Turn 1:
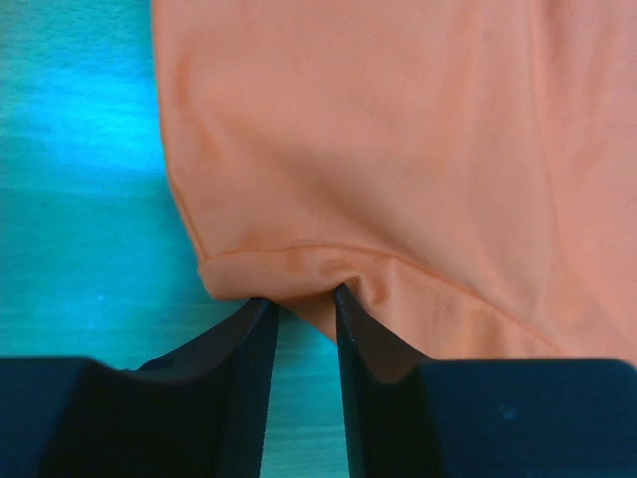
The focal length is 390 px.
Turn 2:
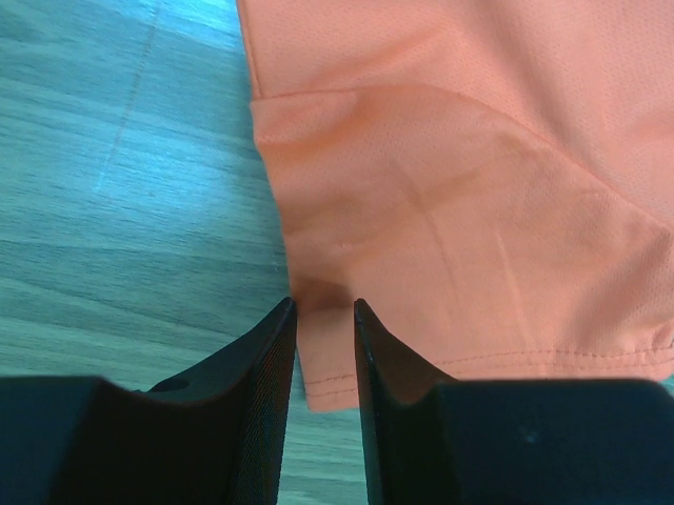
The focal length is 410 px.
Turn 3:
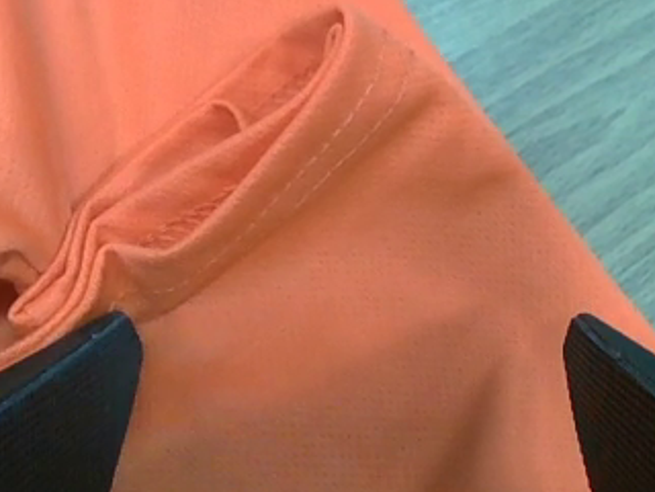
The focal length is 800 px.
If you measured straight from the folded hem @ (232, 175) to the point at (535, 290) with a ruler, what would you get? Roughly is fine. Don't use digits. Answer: Six centimetres
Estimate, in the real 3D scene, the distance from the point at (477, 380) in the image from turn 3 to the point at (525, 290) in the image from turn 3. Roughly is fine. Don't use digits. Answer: Two centimetres
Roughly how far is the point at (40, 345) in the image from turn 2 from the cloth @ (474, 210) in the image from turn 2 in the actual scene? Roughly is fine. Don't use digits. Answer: Seventeen centimetres
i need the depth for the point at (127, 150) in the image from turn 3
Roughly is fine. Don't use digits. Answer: Fifteen centimetres
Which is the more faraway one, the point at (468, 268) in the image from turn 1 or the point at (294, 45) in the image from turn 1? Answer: The point at (468, 268) in the image from turn 1
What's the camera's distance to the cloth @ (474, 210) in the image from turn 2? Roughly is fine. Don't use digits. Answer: Fifteen centimetres
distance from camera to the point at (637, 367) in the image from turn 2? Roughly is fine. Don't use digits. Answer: Eighteen centimetres
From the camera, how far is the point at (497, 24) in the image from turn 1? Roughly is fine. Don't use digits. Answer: Fifteen centimetres
